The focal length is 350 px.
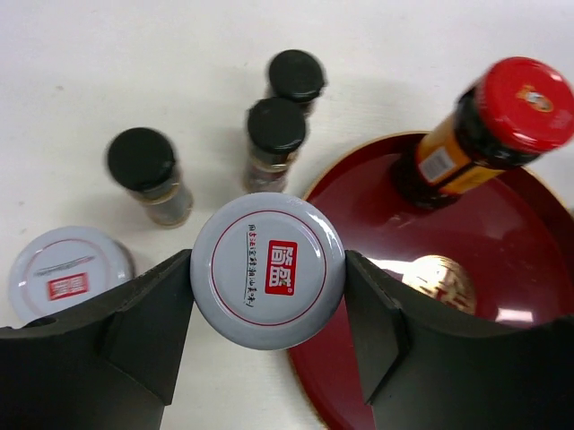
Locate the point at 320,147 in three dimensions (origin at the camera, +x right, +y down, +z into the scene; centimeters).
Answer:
(3.9, -7.1, 34.0)

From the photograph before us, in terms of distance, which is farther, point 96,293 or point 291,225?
point 96,293

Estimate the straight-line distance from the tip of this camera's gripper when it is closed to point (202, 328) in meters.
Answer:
0.164

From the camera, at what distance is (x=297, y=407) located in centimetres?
27.8

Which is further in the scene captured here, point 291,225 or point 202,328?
point 202,328

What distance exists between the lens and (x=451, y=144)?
24.9 cm

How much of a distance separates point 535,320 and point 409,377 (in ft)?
1.073

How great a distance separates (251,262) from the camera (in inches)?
5.30

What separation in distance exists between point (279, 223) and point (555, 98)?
20.4cm

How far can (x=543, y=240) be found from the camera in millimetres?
341

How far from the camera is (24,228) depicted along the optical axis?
0.938 ft

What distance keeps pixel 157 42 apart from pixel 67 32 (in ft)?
0.279

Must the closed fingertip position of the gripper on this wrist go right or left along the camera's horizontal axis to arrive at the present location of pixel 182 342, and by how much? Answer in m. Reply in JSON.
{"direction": "left", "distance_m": 0.031}

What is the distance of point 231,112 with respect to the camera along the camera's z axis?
1.106 feet

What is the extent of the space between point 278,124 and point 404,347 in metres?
0.173

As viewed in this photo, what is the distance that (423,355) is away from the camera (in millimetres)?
66

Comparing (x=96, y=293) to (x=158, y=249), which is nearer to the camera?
(x=96, y=293)

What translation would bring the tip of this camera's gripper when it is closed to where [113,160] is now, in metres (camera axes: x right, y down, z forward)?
(-0.093, -0.051, 0.054)

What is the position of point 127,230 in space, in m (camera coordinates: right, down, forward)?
(-0.130, 0.009, 0.296)

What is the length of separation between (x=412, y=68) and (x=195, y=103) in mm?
236

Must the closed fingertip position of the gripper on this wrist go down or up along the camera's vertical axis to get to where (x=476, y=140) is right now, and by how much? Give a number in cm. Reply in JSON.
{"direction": "up", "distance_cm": 6.9}

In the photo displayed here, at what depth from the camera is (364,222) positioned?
1.059 feet

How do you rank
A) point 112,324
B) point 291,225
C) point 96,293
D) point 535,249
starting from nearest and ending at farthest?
point 112,324, point 291,225, point 96,293, point 535,249

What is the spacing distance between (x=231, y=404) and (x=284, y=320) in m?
0.178

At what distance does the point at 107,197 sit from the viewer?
0.301 metres

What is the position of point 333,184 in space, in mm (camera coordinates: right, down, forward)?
(49, -33, 325)

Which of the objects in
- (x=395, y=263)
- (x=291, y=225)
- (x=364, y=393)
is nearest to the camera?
(x=364, y=393)
